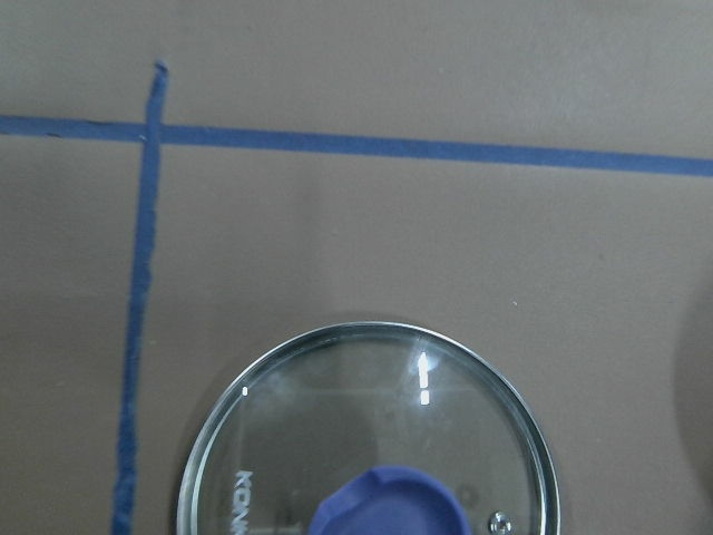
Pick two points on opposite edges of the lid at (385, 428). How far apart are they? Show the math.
Real size ≈ 15.7 cm
Opposite edges: (203, 428), (537, 428)
Apparent size = 537 - 203 = 334 px
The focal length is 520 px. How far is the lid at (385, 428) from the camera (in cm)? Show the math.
Distance from the camera = focal length * real size / apparent size = 520 * 15.7 / 334 = 24.4 cm
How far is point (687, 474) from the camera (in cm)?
25.7
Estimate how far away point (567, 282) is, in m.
0.26
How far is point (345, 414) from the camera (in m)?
0.24
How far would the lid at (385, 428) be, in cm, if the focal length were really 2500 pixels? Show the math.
Distance from the camera = focal length * real size / apparent size = 2500 * 15.7 / 334 = 117.5 cm
